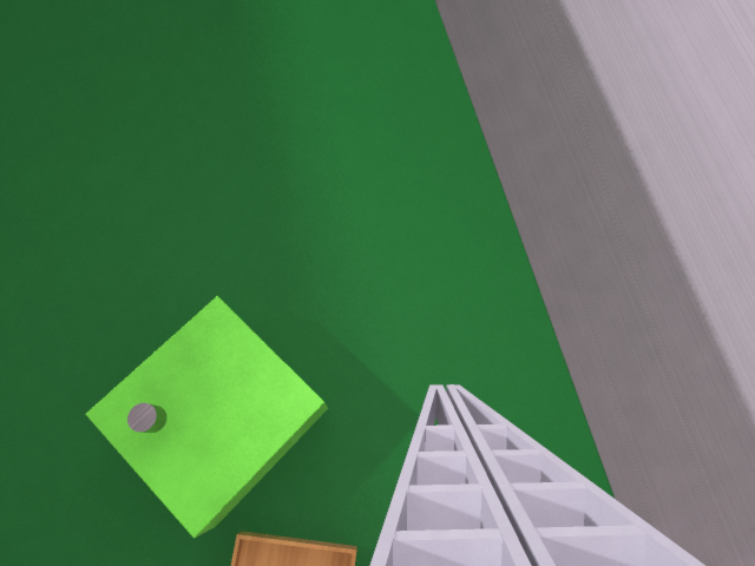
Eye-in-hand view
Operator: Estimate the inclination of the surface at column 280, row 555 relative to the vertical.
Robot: 90 degrees.
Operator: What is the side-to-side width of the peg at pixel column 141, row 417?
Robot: 0.6 inches.
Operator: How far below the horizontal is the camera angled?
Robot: 71 degrees.
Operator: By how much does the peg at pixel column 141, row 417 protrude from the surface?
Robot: 0.7 inches.
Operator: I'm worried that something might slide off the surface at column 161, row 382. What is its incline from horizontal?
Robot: 0 degrees.
